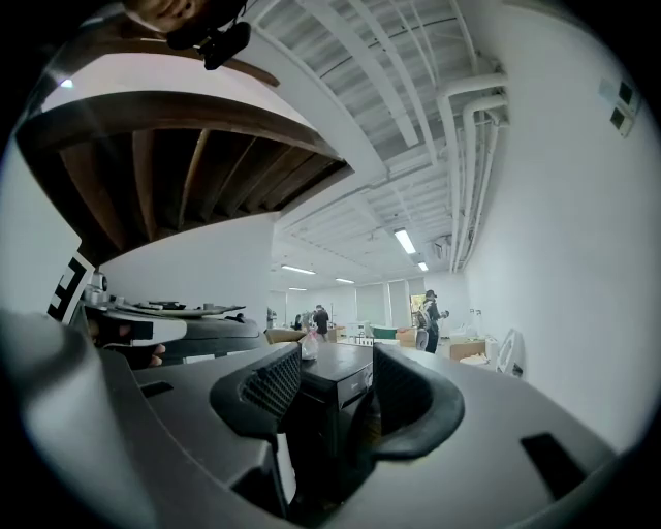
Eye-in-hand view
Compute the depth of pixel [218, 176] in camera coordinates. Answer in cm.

Approximately 86.6 cm

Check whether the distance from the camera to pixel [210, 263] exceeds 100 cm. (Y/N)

Y

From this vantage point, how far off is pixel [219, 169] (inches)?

Approximately 32.3 in

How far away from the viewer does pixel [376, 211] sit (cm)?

Approximately 246.0 cm

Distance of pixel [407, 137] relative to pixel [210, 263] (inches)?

Approximately 89.8 in

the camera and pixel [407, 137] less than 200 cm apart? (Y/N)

Y

